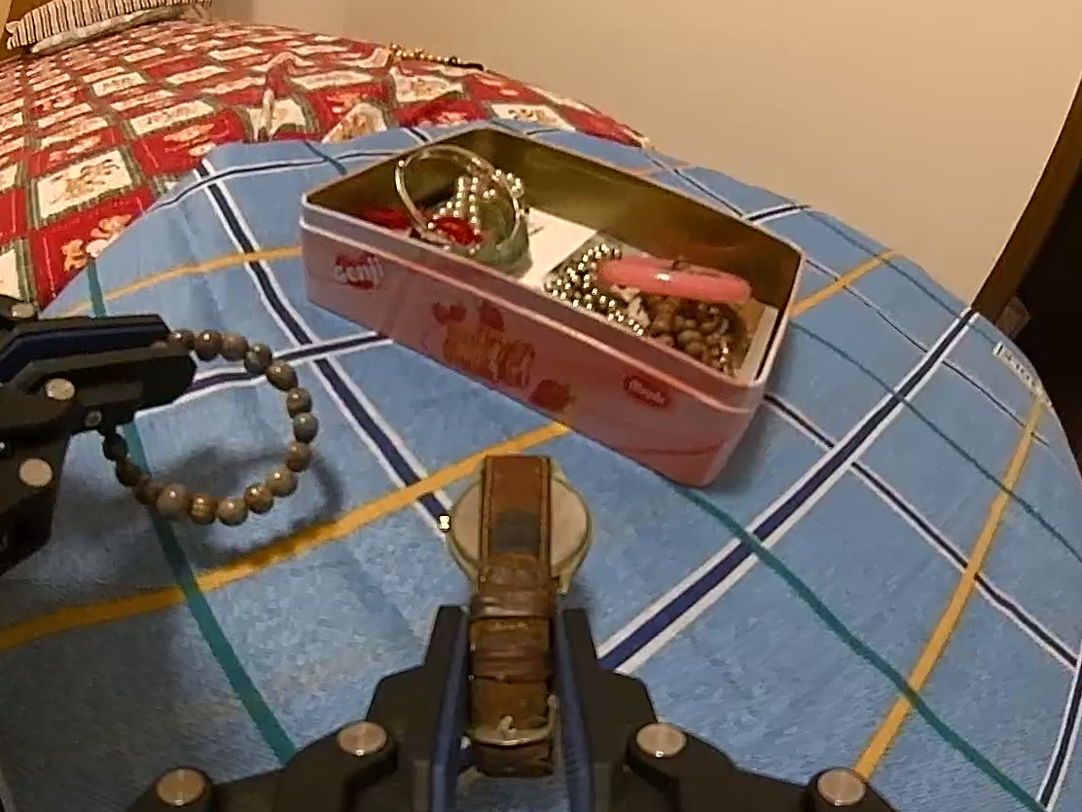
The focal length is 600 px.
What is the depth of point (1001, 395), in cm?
27.8
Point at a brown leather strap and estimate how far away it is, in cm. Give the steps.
Pixel: (510, 609)
Edge pixels: (470, 615), (553, 615)
Size in the image = 553 - 470 = 83 px
True size ≈ 1.6 cm
Distance = focal length · true size / size in the image = 600 · 1.6 / 83 = 11.6 cm
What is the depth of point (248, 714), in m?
0.130
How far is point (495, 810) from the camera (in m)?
0.125
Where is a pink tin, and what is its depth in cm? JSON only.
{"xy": [629, 393], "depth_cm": 19.4}
